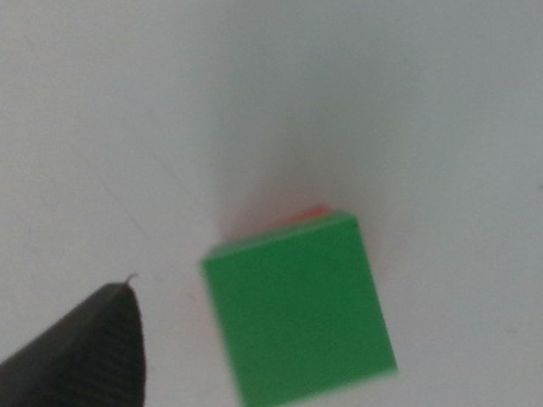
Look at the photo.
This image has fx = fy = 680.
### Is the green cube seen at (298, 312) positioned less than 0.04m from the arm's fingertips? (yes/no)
No.

